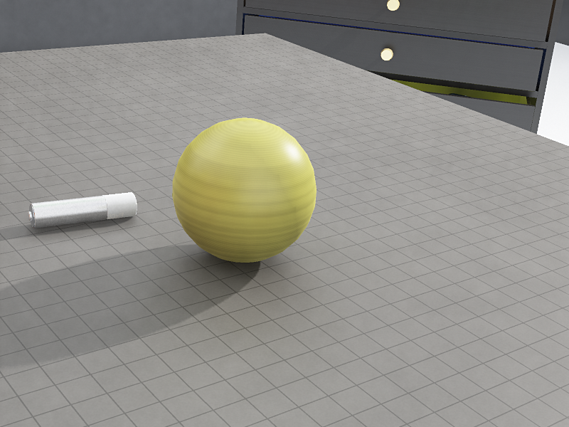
- Please report the distance between the lens and the battery at pixel column 82, row 210.
(a) 76.0 cm
(b) 37.4 cm
- b
- Along the camera's optical axis, how much farther is the point at column 266, row 124 than the point at column 242, row 399?
(a) 7.1 cm
(b) 13.1 cm
- a
- Quick one: the point at column 281, row 201 or the point at column 200, row 70, which is farther out from the camera?
(a) the point at column 200, row 70
(b) the point at column 281, row 201
- a
- Distance from camera to the ball at pixel column 244, row 190: does it exceed 79 cm?
(a) No
(b) Yes
- a
- distance from the battery at pixel column 82, row 210 to the point at column 225, row 249?
(a) 17.7 cm
(b) 11.5 cm
(c) 7.5 cm
(d) 4.9 cm
- c
- i need the depth for the point at column 431, row 206
(a) 42.8 cm
(b) 21.8 cm
- a
- Work out how far the ball at pixel column 244, row 190 is from the point at column 200, row 70.
(a) 32.6 cm
(b) 22.0 cm
- a
- Is it more than 53 cm from the camera to the point at column 230, row 188?
(a) Yes
(b) No
- b
